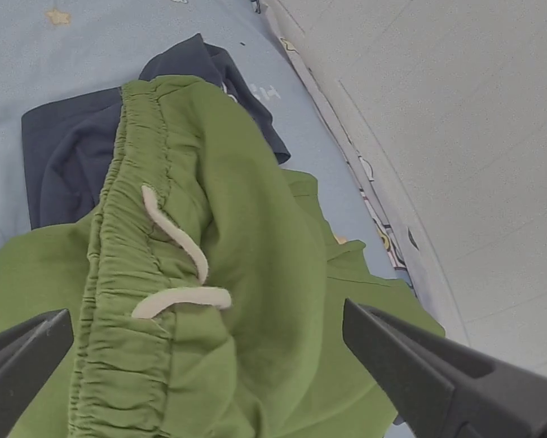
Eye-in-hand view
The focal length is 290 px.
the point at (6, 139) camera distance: 0.161 m
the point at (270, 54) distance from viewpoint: 0.464 m
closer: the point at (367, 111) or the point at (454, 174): the point at (454, 174)
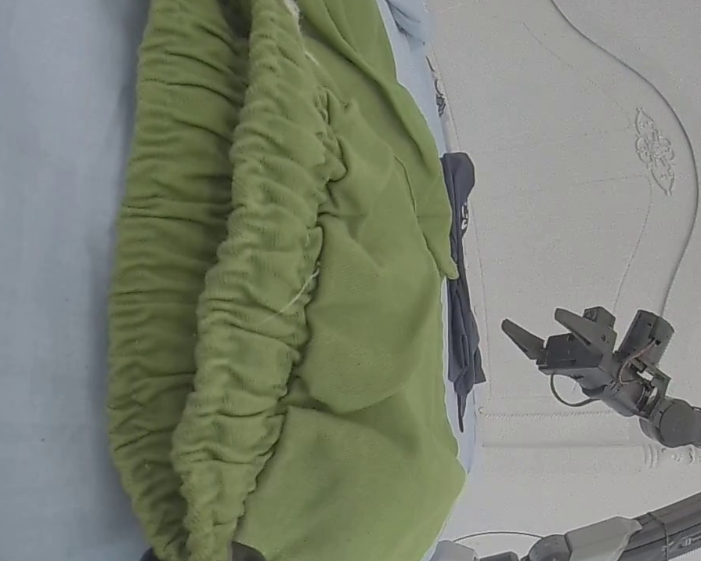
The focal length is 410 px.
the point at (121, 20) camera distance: 0.090 m
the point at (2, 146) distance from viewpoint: 0.056 m
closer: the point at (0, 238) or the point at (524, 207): the point at (0, 238)
